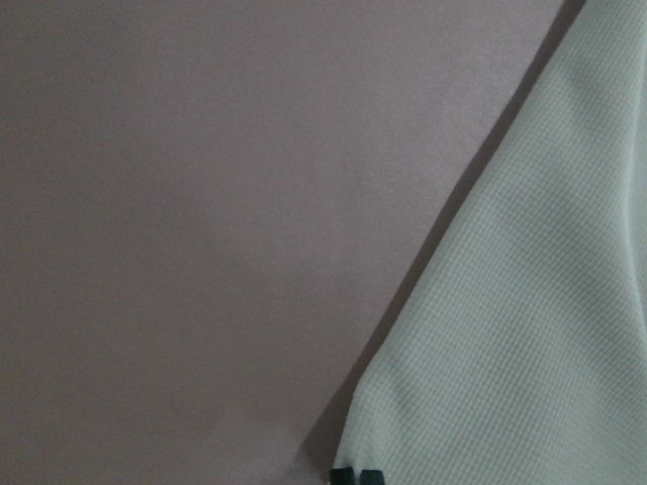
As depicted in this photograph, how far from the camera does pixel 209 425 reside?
15.9cm

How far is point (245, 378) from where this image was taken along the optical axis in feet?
0.534

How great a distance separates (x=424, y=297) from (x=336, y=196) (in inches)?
2.10

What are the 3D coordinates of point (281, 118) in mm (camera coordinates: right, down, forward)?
(-15, -45, 169)

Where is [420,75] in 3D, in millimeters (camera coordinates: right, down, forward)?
(38, -68, 187)

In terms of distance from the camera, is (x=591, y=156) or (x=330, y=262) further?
(x=591, y=156)

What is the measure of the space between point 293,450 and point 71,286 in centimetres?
9.3

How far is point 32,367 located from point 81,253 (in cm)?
3.7

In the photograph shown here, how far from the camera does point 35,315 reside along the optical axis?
144 millimetres

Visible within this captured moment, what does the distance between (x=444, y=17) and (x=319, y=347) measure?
141mm

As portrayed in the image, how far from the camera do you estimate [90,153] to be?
0.149 metres

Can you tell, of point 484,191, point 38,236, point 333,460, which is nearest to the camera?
point 38,236

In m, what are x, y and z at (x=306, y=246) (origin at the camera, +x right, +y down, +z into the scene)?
(-0.006, 0.000, 0.170)

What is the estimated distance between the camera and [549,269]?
0.203m

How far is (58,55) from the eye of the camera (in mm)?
147

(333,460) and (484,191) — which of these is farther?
(484,191)

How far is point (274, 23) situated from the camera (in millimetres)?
169

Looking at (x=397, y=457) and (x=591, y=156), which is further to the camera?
(x=591, y=156)

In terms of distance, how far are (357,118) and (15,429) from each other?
6.01 inches

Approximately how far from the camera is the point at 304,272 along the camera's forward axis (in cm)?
17.0

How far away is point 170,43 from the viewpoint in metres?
0.158

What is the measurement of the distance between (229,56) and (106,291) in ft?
0.294

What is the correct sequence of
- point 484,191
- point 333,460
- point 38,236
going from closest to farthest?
1. point 38,236
2. point 333,460
3. point 484,191
